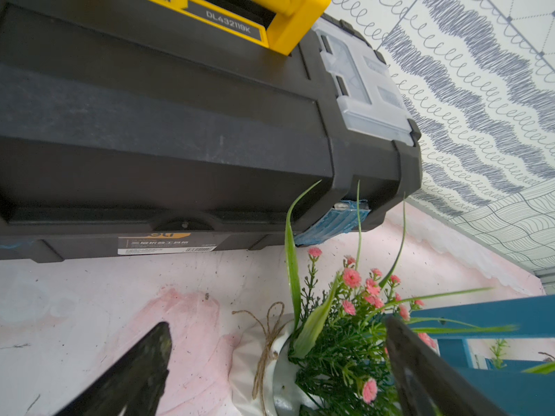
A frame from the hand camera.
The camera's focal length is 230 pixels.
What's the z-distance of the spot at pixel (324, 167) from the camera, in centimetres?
14.6
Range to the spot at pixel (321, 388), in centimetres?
17.0
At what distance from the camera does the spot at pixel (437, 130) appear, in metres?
0.397
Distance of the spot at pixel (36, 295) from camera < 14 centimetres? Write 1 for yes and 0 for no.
0
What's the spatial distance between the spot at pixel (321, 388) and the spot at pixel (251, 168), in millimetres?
156
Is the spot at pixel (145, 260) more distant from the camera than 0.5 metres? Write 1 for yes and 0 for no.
0
